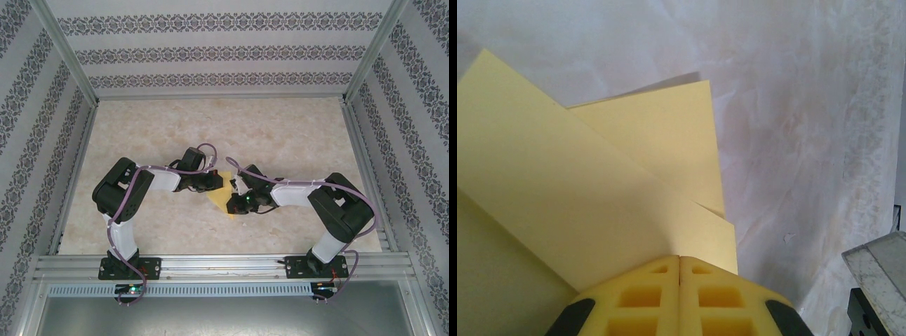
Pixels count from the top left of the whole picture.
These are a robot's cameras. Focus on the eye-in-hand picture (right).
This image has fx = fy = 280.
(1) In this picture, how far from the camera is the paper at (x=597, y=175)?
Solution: 7.3 cm.
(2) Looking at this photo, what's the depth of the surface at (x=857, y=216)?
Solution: 29.7 cm.
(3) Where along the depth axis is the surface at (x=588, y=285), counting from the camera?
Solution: 7.4 cm.
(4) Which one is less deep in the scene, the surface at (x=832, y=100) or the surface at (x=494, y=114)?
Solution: The surface at (x=494, y=114).
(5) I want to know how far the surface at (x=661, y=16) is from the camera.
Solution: 8.3 cm.
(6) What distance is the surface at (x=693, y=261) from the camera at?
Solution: 8.6 cm.
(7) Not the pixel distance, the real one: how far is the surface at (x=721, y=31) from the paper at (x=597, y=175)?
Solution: 7.3 cm.
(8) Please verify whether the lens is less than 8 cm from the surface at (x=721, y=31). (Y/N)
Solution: N.
